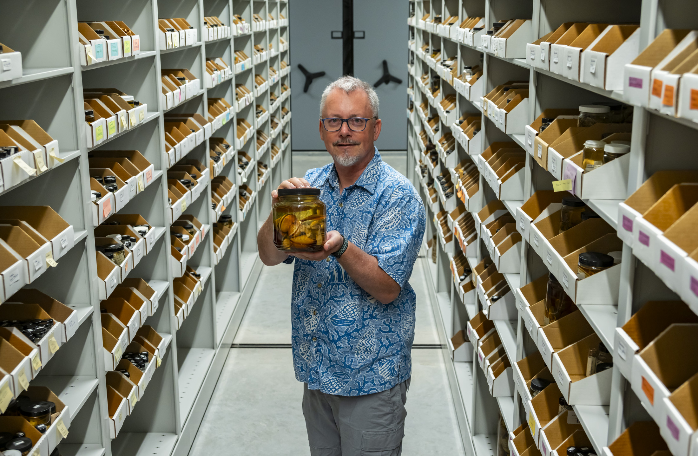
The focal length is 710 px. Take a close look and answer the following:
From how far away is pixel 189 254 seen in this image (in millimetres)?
4086

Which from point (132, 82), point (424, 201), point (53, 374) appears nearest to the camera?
point (53, 374)

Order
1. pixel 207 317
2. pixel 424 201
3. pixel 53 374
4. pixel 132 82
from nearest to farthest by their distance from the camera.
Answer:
pixel 53 374 → pixel 132 82 → pixel 207 317 → pixel 424 201

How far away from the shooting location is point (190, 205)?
184 inches

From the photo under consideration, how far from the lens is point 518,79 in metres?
3.68

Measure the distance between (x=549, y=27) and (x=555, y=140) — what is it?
0.57 m

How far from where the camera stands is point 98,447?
8.80ft

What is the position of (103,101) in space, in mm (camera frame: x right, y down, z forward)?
(-1039, -535, 2988)

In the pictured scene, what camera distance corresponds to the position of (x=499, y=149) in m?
3.49

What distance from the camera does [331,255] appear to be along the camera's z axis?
223 centimetres

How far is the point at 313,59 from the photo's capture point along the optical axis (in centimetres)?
1310

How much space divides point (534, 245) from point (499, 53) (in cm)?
106

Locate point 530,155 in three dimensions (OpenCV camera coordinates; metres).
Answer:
(0.69, -0.27, 2.68)

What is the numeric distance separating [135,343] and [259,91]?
4294mm

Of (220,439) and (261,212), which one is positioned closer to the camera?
(220,439)

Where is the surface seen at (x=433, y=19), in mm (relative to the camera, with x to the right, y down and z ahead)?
(779, -1922, 6496)

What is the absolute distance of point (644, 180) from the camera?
160 cm

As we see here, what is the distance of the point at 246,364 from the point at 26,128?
3.14 meters

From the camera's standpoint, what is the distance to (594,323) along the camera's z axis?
72.9 inches

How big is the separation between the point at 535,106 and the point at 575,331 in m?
0.93

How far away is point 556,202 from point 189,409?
2503 mm

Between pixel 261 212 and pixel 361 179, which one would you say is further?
pixel 261 212

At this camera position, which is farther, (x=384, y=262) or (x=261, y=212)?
(x=261, y=212)
